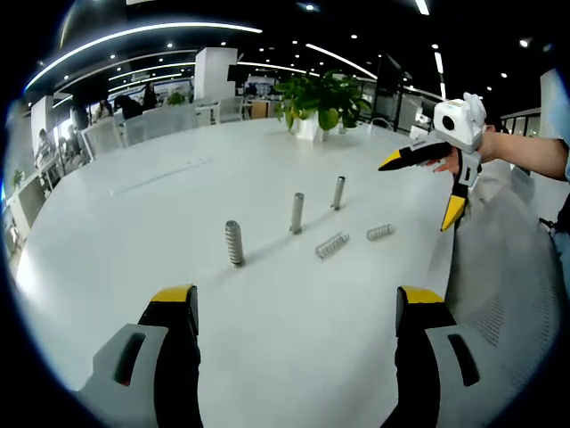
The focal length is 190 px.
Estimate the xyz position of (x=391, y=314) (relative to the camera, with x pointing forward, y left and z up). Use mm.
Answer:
(158, -106, -112)

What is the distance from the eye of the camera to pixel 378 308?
165mm

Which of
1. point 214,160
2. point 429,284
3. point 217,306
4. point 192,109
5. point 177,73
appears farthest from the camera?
point 177,73

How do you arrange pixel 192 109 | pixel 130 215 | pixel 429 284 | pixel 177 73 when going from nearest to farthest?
pixel 429 284 → pixel 130 215 → pixel 192 109 → pixel 177 73

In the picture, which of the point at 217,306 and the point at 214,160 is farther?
the point at 214,160

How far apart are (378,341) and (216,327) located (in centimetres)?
15.4

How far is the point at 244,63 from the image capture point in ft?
14.37

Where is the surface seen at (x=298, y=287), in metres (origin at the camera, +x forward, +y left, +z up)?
(0.188, -0.007, -0.083)

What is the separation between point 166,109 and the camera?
2.474 feet

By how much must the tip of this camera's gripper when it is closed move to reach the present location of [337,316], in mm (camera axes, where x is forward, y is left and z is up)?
(44, -40, -47)

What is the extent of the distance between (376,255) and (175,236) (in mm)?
281

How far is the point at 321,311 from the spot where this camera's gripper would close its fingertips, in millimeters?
70

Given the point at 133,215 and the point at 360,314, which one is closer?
the point at 360,314

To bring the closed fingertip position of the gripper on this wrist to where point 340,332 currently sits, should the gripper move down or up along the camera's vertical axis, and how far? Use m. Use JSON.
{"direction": "down", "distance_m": 0.057}

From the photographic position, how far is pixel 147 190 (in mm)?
326

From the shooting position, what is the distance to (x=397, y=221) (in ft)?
0.98

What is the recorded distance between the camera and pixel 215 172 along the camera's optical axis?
1.340 ft

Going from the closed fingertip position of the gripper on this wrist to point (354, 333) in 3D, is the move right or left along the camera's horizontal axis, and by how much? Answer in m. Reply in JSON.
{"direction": "right", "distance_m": 0.055}

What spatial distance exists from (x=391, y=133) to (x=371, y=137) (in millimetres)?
575

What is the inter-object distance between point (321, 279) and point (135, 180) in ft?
1.62

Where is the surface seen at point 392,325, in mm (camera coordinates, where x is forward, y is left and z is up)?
(147, -103, -119)

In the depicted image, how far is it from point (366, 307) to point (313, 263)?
82mm

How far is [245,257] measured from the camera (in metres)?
0.22

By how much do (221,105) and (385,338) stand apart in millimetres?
3432

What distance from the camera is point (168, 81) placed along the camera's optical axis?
143.52 inches

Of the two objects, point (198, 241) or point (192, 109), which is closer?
point (198, 241)

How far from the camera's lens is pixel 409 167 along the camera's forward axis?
1.946ft
